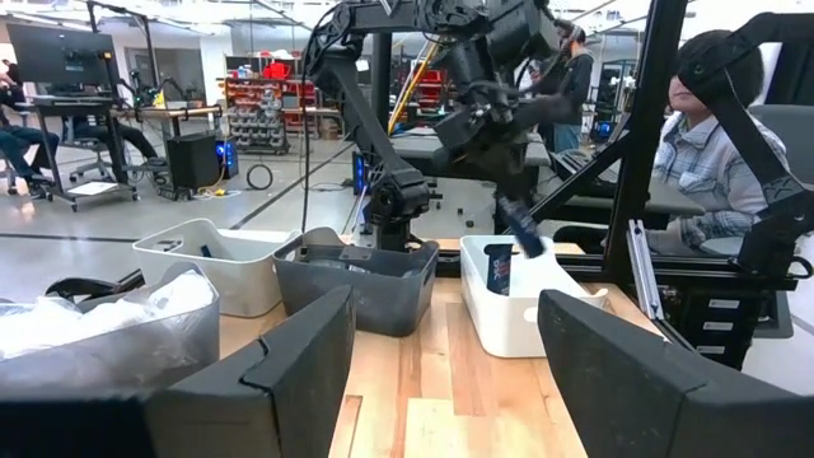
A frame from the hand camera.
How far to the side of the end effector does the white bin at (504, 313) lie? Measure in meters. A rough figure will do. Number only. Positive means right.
0.09

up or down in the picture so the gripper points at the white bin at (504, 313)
down

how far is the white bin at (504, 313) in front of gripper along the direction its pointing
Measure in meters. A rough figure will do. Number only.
0.29

